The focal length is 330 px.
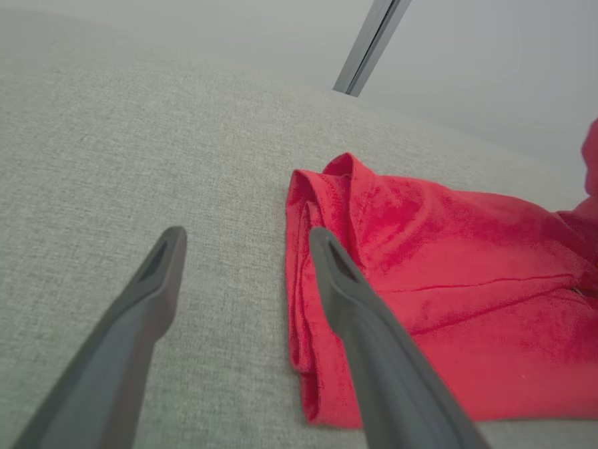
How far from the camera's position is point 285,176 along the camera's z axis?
0.22 meters

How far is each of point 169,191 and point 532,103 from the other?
854 millimetres

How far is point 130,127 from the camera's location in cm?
20.4

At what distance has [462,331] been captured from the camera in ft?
0.60

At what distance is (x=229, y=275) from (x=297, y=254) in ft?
0.12

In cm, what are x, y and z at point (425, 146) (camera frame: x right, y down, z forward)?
(12.4, -7.7, 33.9)

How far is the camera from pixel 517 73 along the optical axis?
0.71 meters

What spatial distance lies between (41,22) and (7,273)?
307 mm

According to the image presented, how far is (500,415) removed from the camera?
0.528ft

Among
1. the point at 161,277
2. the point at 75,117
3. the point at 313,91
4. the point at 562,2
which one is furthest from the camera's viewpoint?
the point at 562,2

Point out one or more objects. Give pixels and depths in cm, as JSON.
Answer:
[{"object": "garment", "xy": [434, 250], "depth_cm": 21.0}]

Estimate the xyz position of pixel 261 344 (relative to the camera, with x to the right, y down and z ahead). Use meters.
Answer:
(-0.016, 0.051, 0.141)

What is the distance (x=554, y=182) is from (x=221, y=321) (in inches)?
16.29

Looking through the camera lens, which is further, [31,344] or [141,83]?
[141,83]

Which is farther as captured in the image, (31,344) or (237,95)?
(237,95)

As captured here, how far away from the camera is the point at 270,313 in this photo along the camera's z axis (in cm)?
15.2

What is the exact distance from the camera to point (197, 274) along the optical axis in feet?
0.49

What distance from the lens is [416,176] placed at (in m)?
0.28
